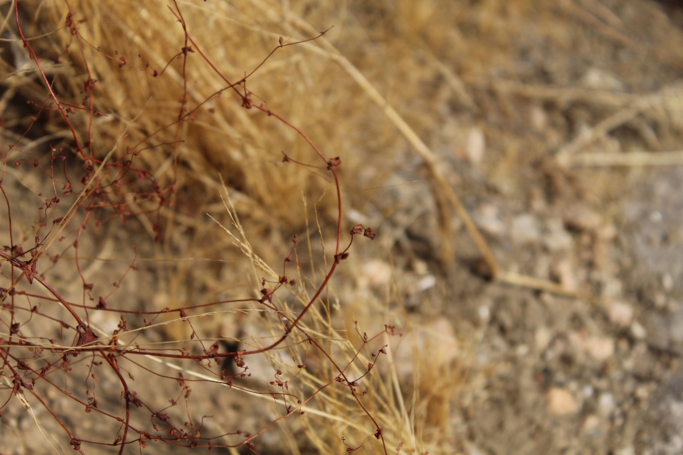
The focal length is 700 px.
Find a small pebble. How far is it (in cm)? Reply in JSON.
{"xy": [581, 218], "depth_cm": 36.2}
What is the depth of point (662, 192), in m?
0.376
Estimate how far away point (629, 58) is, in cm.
44.2
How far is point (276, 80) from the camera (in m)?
0.321
